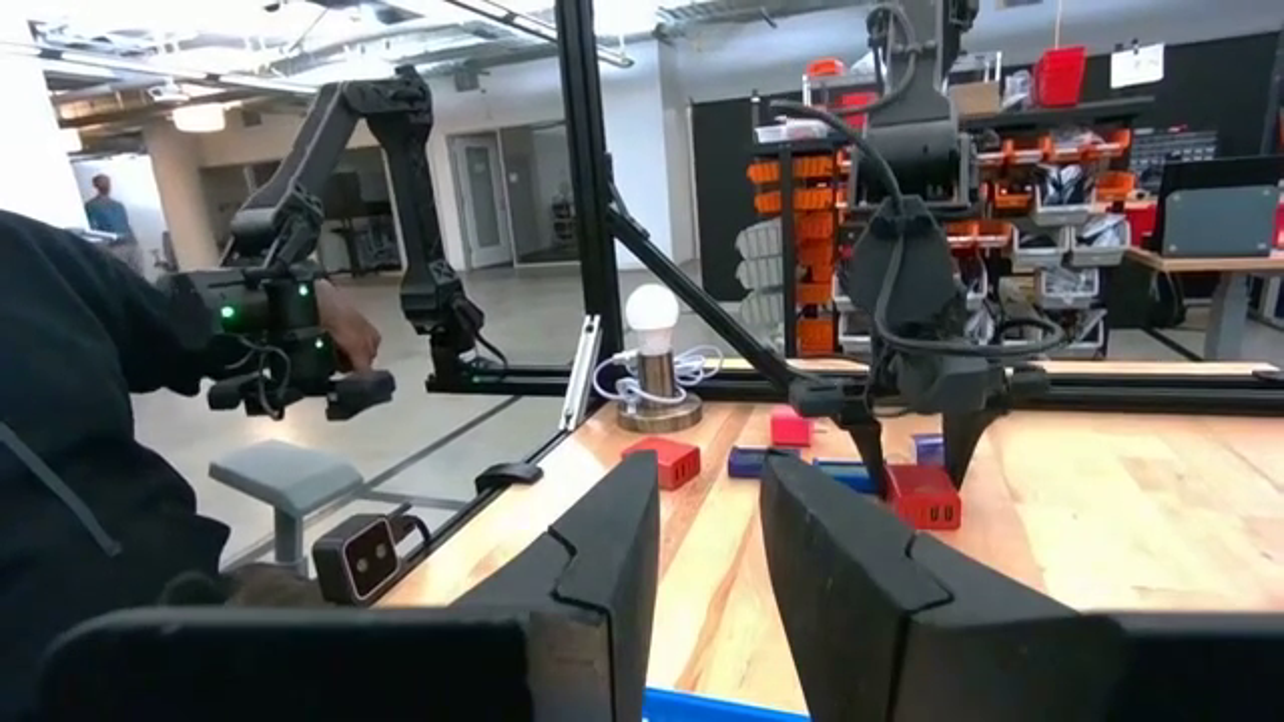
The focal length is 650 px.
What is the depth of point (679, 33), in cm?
506.0
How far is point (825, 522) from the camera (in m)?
0.077
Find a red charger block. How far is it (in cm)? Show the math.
Pixel: (679, 454)
Opposite edges: (646, 440), (692, 479)
Size in the image = √((692 - 646)² + (479 - 440)²) = 60 px
True size ≈ 5.7 cm
Depth = focal length × true size / size in the image = 650 × 5.7 / 60 = 61.8 cm
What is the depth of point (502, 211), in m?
5.498
